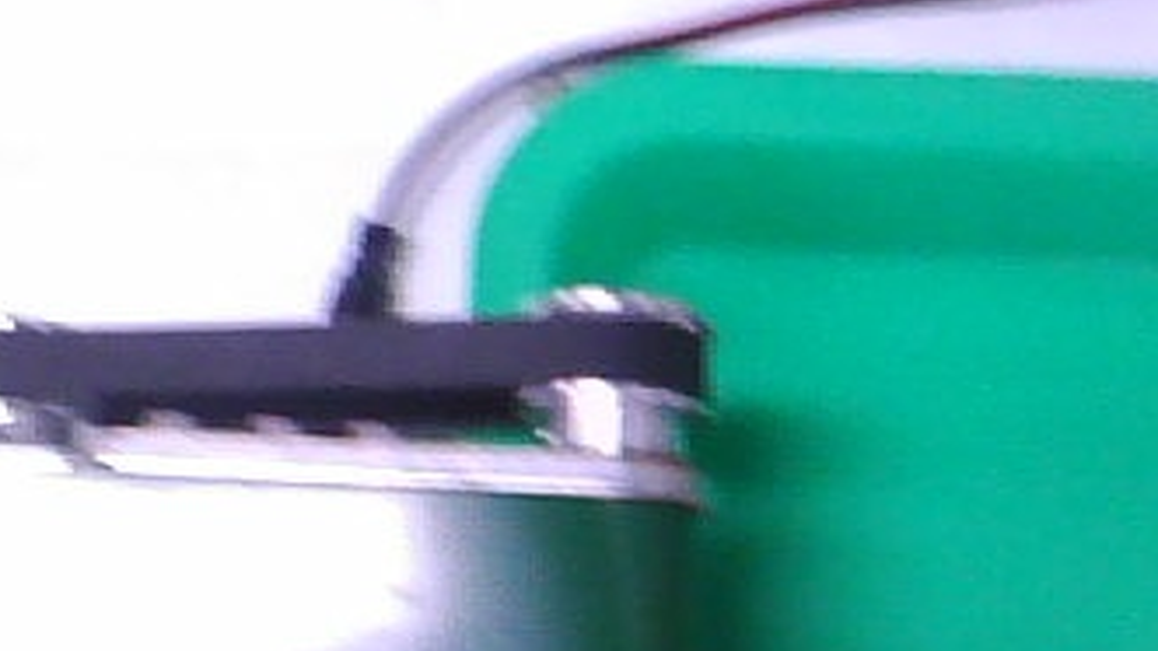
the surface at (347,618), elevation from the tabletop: 7 centimetres
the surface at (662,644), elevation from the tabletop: 7 centimetres
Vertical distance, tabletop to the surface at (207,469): 7 centimetres
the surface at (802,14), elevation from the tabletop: 0 centimetres
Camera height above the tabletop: 29 centimetres
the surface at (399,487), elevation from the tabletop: 7 centimetres
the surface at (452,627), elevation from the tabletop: 7 centimetres
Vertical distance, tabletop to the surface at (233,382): 7 centimetres
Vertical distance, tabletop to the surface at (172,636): 7 centimetres
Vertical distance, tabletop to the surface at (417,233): 0 centimetres
